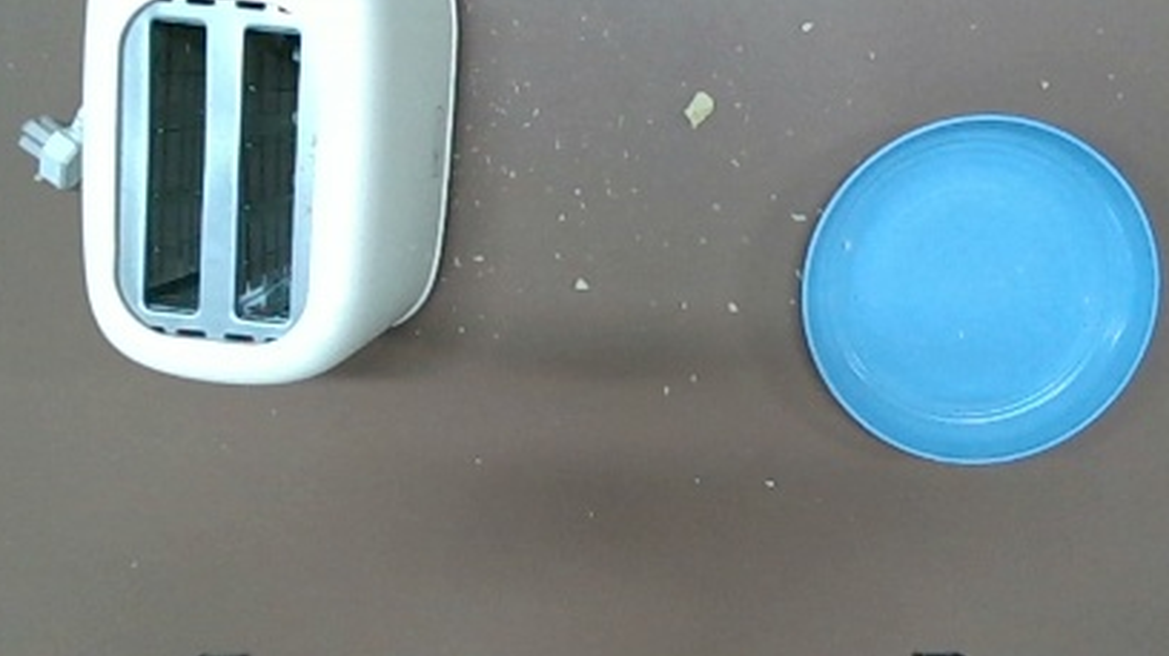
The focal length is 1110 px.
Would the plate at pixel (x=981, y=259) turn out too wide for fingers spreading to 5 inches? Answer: yes
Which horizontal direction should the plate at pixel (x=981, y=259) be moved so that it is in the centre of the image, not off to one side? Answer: left
